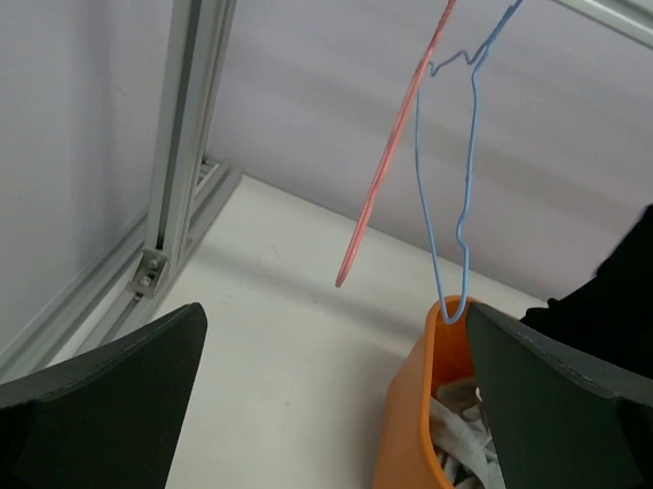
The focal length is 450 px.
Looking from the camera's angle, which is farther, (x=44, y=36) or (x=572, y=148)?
(x=572, y=148)

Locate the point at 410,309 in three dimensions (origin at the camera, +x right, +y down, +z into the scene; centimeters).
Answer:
(14.2, 11.1, 75.3)

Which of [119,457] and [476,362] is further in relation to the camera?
[476,362]

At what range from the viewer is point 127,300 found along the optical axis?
0.53 metres

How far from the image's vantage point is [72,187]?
1.743 ft

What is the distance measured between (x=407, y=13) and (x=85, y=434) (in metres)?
0.75

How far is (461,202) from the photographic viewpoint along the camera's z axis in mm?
866

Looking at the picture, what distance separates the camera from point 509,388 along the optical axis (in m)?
0.11

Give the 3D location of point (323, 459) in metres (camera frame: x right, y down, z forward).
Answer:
(-0.003, 0.246, 0.503)

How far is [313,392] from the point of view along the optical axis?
0.57 metres

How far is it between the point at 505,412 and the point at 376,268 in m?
0.69

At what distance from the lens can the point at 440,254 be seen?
943 mm

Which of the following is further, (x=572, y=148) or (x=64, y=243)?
(x=572, y=148)

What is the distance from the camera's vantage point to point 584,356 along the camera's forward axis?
94 millimetres

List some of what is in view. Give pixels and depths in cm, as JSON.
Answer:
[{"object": "basket", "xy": [411, 402], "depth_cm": 43.5}]

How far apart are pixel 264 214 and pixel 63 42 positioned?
0.43 meters

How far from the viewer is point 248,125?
2.807 feet

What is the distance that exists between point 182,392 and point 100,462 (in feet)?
0.14
